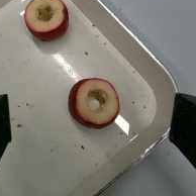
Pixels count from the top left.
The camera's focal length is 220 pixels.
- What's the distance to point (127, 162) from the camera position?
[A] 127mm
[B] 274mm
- A
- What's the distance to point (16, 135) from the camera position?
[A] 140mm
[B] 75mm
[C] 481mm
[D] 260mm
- A
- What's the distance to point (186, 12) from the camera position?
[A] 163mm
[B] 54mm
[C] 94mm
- A
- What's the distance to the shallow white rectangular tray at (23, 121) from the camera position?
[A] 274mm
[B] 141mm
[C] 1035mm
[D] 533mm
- B
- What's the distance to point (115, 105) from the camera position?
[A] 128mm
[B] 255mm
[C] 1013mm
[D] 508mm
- A
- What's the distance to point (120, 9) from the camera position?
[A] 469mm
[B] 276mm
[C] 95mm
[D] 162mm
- D
